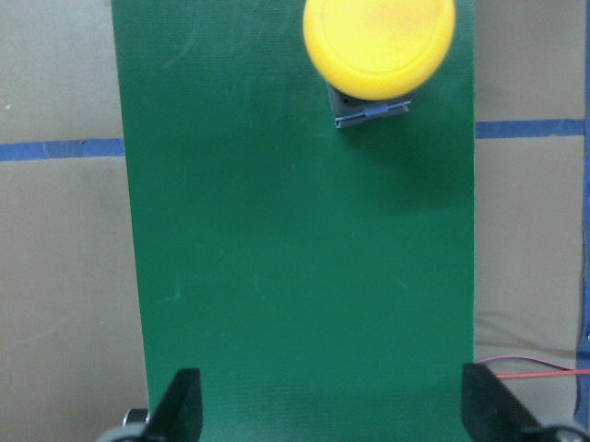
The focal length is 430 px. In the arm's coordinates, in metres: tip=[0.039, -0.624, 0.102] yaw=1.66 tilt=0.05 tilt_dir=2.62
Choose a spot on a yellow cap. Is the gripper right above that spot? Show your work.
Yellow cap: at (375, 50)
Going straight down, the gripper lands at: (321, 344)
Gap right in the picture: about 0.011 m
Gap up in the picture: about 0.106 m
Picture right, in the arm's axes = (cos(yaw), sin(yaw)) = (cos(1.66), sin(1.66)) = (-0.089, 0.996)
Picture up, in the arm's axes = (-sin(yaw), cos(yaw)) = (-0.996, -0.089)
Move = gap right * picture right + gap up * picture up = 0.011 * (-0.089, 0.996) + 0.106 * (-0.996, -0.089) = (-0.107, 0.002) m
Target = tip + move = (0.039, -0.624) + (-0.107, 0.002) = (-0.068, -0.622) m
Length of the move = sqrt((-0.107)^2 + 0.002^2) = 0.107 m
Lined up (within 0.02 m)? 0.107 >= 0.02, so no
